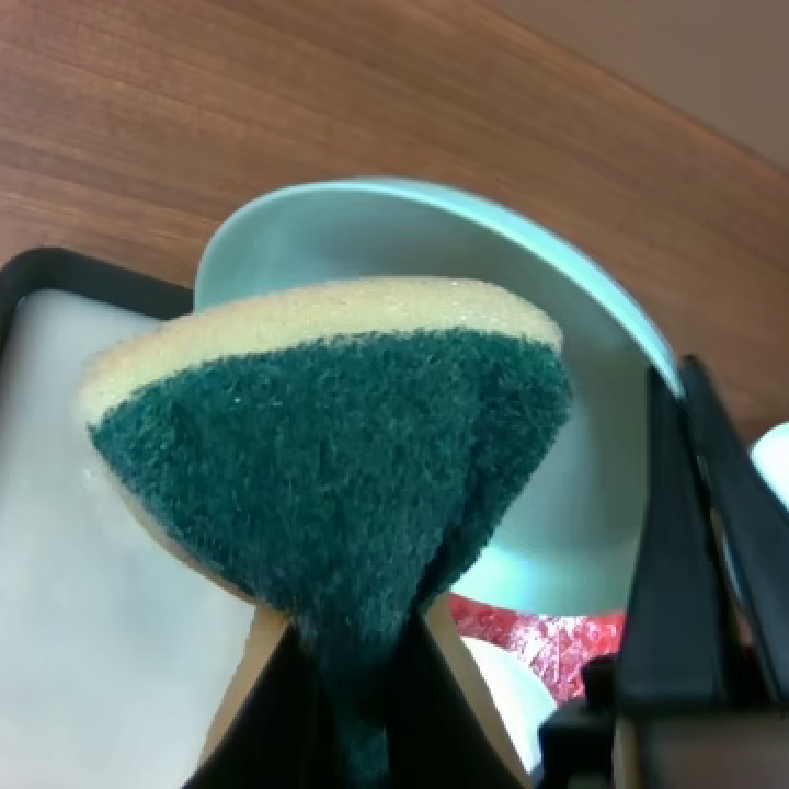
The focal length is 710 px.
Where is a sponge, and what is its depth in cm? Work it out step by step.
Location: (323, 426)
Edge pixels: (227, 582), (553, 327)
Span in the image = √((553 − 227)² + (582 − 327)²) = 414 px
Actual span ≈ 4.6 cm
Depth = focal length × actual span ÷ span in the image = 710 × 4.6 ÷ 414 = 7.9 cm
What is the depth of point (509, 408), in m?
0.08
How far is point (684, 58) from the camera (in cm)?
54.3
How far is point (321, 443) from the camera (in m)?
0.08
